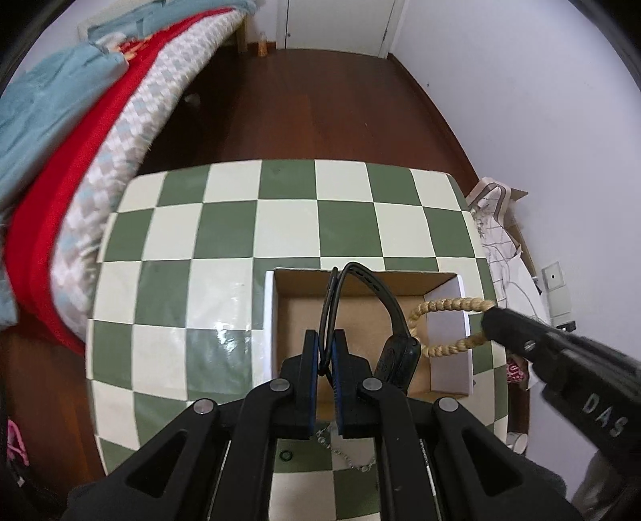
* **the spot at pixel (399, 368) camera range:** 11.7 cm.
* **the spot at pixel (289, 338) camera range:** 24.5 cm.
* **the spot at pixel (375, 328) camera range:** 26.0 cm.
